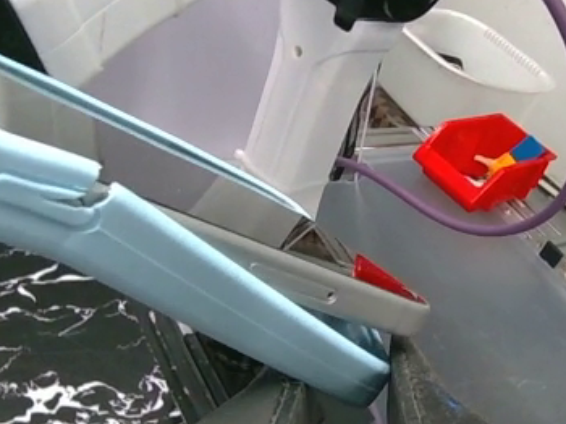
> Less than 0.2m between the lens and the blue case at x=139, y=240? (yes/no)
Yes
> I'd like the distance from the camera to the point at x=511, y=371. Measure in meters. Tell me briefly.
0.643m from the camera.
> Which would the camera see as farther away: the point at x=513, y=250 or the point at x=97, y=214? Tell me briefly.
The point at x=513, y=250 lies farther out.
> What's the distance to the point at x=88, y=368 from the camera position in meters? Tell me briefly.
Its depth is about 0.546m.
> Compute the depth of the point at x=101, y=309 in camera coordinates. Measure in meters. Tell me briefly.
Roughly 0.598m from the viewpoint.
> Compute the depth of the point at x=332, y=295 in camera coordinates. Measure in meters. Tell me briefly.
It's 0.119m away.
> Is the point at x=177, y=86 nearer than 2m to the camera or not? (yes/no)
Yes
> Find the real distance, not the image one, between the blue case at x=139, y=240 and the point at x=513, y=250. Measure in meters. Tell me briefly.
About 0.790m.
